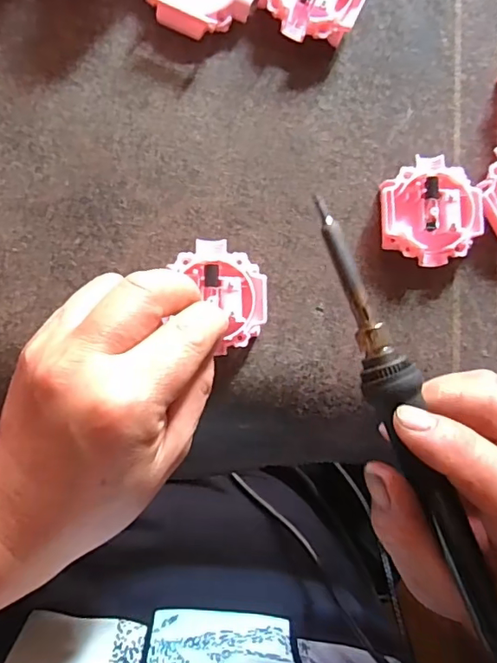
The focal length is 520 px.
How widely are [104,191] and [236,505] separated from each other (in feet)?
0.763

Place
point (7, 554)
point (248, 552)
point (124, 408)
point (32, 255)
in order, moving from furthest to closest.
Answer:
point (248, 552), point (32, 255), point (7, 554), point (124, 408)

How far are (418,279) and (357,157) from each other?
73 mm

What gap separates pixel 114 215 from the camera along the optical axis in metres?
0.265

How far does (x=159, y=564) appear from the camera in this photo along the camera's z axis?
12.76 inches

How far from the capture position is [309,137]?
27.4 centimetres

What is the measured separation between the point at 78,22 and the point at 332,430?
0.250m

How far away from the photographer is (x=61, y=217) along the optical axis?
263mm

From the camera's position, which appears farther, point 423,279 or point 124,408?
point 423,279

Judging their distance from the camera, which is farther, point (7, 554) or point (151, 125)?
point (151, 125)

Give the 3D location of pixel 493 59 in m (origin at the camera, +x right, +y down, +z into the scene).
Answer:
(0.136, -0.151, 0.284)

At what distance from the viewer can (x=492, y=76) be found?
0.283m

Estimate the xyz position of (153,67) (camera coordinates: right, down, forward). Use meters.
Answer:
(-0.049, -0.136, 0.267)

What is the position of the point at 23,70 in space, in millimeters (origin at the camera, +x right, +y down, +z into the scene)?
(-113, -131, 263)

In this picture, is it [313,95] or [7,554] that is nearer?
[7,554]

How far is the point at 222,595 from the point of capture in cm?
31.5

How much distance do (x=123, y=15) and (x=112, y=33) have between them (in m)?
0.011

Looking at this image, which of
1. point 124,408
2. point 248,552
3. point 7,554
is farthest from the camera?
point 248,552

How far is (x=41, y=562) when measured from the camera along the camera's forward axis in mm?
218

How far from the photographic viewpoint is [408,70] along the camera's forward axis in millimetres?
279

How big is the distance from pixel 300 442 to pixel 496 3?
26.7 cm

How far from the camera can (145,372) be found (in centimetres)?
19.4

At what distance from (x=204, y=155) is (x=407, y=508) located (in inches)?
7.58
